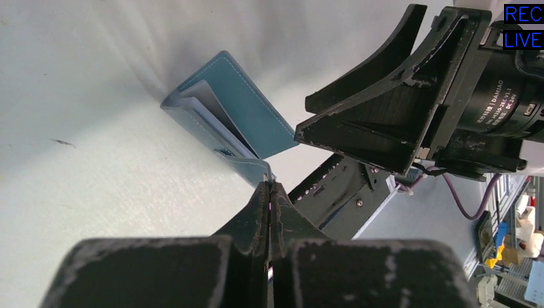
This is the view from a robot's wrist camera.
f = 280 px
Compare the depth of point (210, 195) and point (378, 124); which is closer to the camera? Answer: Point (378, 124).
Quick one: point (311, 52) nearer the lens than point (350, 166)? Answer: Yes.
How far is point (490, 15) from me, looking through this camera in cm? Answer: 13.6 centimetres.
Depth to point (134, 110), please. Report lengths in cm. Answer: 22.3 centimetres.
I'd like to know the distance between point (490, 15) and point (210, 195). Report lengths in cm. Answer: 24.4 centimetres.
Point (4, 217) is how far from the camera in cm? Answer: 18.7 centimetres.
